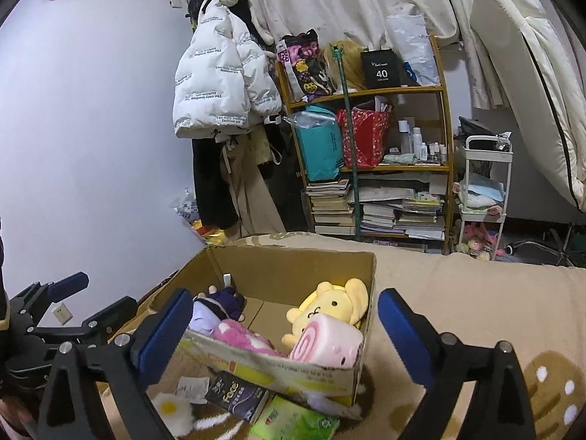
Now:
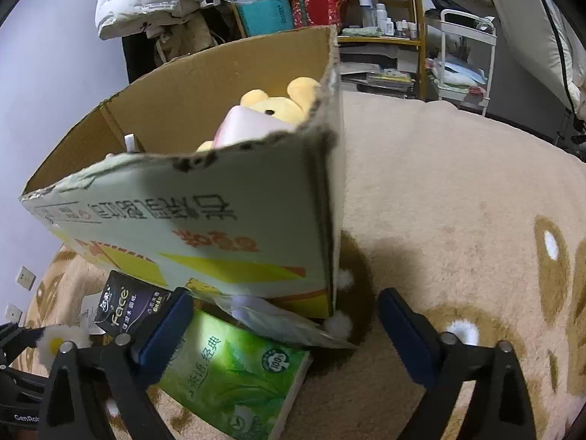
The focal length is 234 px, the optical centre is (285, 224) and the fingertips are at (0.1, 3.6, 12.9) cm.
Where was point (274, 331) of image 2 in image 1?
[326, 410]
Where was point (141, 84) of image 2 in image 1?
[245, 251]
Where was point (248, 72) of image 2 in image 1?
[322, 269]
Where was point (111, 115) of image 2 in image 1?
[214, 257]
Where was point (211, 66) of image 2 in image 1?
[299, 259]
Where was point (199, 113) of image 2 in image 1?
[285, 281]
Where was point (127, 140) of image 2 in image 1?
[225, 278]
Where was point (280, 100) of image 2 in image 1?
[340, 293]
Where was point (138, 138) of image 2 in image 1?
[233, 278]
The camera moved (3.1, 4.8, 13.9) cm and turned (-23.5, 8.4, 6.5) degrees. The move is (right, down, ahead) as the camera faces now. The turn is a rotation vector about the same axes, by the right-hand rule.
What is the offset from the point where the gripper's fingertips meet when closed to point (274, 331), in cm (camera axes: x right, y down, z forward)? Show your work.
Match in image 1: (326, 410)
Lens distortion: too large to triangulate
Depth ≈ 9.3 cm
Right of the camera ≈ -0.5 cm
Down from the camera ≈ 4.6 cm
From the fingertips = (right, down, depth) - fingertips = (-0.5, 4.6, 9.3) - (0.1, 3.6, 12.9) = (-0.6, 1.0, -3.6) cm
Would the fingertips close on that exact spot? maybe
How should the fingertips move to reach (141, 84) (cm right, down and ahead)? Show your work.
Match in image 1: (245, 251)
Lens distortion: too large to triangulate
Depth ≈ 15.8 cm
Right of the camera ≈ -13.5 cm
Down from the camera ≈ -13.1 cm
From the fingertips = (right, down, depth) - fingertips = (-13.5, -13.1, 15.8) - (0.1, 3.6, 12.9) = (-13.6, -16.7, 2.9) cm
Would the fingertips close on that exact spot? no
